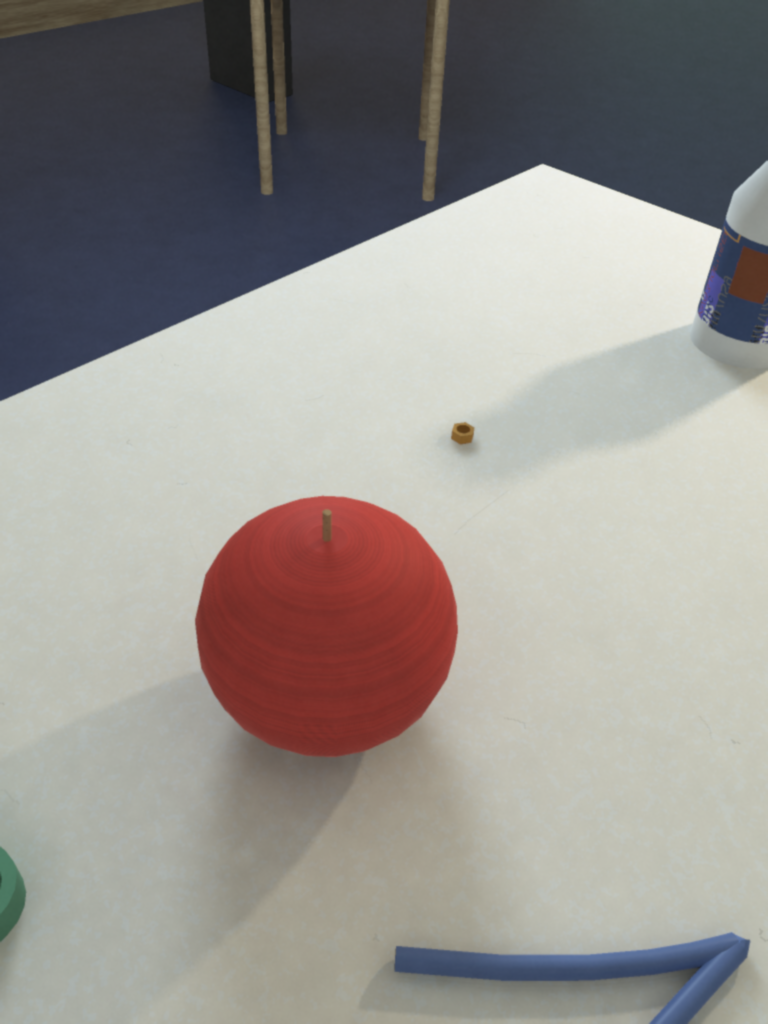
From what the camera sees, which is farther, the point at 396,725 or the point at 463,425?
the point at 463,425

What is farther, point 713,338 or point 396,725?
point 713,338

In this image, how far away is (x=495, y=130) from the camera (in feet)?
7.963

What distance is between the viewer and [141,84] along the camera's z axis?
8.503ft

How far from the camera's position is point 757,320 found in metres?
0.440

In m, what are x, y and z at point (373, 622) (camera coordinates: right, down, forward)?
(-0.003, 0.030, 0.239)

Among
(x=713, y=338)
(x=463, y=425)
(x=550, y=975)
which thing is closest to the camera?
(x=550, y=975)

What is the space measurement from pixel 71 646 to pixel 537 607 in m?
0.170

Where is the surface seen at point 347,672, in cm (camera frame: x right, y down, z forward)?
(-1.0, 4.3, 23.7)

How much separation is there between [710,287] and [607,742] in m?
0.267

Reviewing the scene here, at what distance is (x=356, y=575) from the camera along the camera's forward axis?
0.243 m

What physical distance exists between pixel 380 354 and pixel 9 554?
0.207 m

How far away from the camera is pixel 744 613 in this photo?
0.335 meters

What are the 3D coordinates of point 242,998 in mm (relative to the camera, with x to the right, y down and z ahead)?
(-37, 127, 230)

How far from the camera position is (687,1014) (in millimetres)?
226

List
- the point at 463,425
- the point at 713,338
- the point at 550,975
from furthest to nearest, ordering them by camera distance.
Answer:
the point at 713,338 > the point at 463,425 > the point at 550,975

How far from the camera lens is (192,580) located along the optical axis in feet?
1.103

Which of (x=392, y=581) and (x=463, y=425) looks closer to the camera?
(x=392, y=581)

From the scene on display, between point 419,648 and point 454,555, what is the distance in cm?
10.9

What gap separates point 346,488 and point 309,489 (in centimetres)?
1.6

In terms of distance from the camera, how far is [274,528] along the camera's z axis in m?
0.255

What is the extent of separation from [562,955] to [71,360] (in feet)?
4.860

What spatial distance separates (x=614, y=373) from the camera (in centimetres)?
45.1
